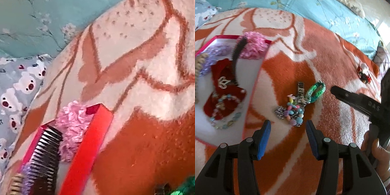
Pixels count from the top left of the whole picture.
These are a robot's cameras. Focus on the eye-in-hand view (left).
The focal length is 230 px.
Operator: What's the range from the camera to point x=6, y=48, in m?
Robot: 0.785 metres.
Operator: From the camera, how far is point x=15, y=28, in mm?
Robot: 698 millimetres.
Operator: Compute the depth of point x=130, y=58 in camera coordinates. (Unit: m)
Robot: 0.397 metres.
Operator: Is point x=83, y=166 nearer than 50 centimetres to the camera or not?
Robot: Yes.
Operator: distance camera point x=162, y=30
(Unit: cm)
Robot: 37.8 centimetres.
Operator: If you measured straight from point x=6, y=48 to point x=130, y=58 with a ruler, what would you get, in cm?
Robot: 56.6 centimetres.
